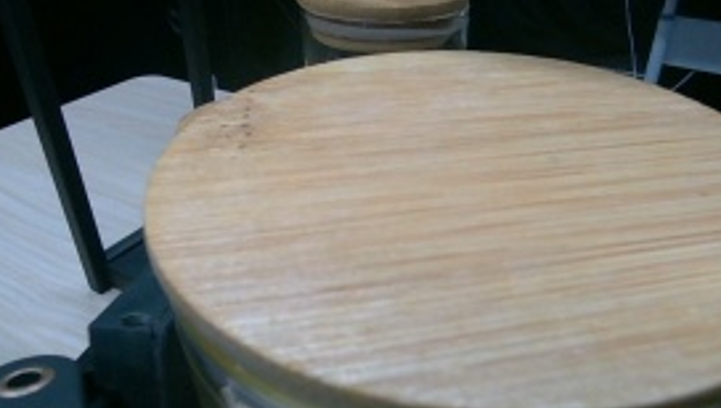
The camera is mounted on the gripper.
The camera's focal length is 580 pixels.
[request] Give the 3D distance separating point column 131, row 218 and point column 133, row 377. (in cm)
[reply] 34.6
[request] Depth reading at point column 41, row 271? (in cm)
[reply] 35.0
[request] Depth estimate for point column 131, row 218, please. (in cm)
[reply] 39.8
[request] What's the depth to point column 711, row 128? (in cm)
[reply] 8.1
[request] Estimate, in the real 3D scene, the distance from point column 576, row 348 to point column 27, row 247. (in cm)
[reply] 39.5
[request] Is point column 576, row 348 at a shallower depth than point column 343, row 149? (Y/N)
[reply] Y.
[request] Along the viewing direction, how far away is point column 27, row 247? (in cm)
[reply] 37.1
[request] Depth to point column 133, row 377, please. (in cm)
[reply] 7.6
